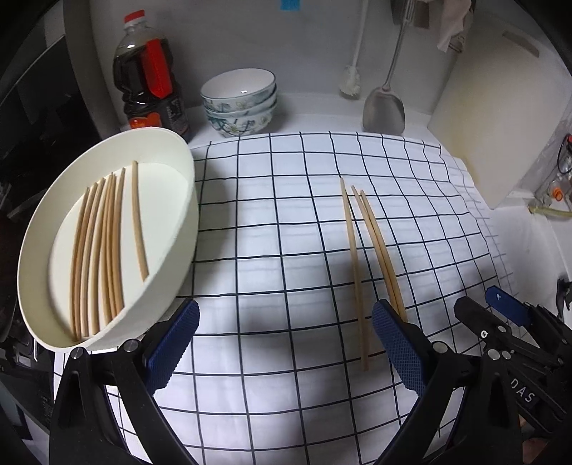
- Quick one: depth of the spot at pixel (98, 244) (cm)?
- Roughly 20 centimetres
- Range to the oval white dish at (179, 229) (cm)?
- Roughly 15 centimetres
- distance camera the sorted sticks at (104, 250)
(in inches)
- Roughly 7 inches
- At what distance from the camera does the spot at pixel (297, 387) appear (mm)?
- Roughly 164 millimetres
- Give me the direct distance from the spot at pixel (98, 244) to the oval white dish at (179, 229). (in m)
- Roughly 0.16 metres
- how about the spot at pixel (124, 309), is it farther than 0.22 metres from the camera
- No
